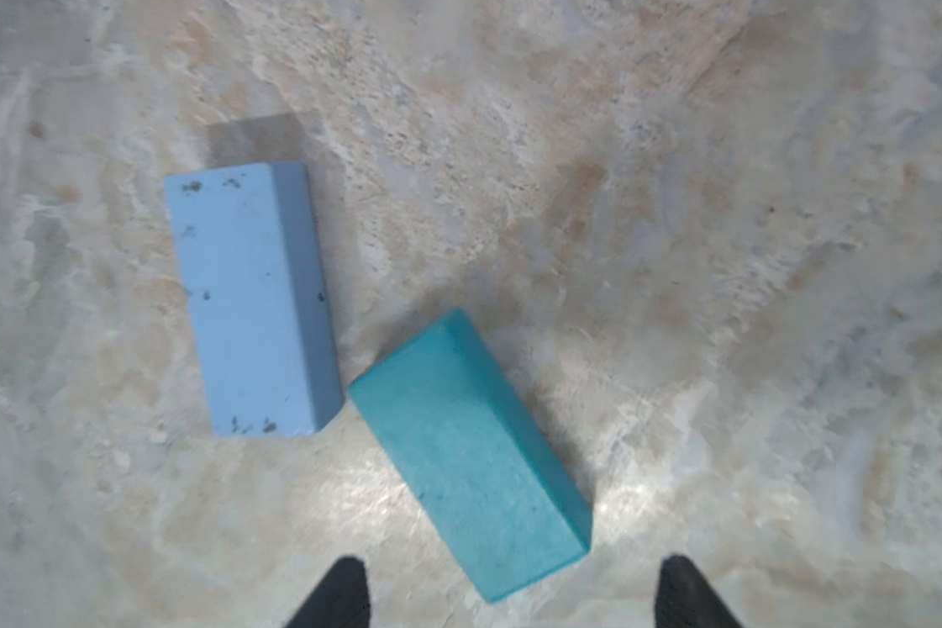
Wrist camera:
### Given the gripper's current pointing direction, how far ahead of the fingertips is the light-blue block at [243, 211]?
55 mm

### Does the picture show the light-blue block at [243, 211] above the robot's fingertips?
yes

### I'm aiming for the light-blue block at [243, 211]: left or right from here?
left

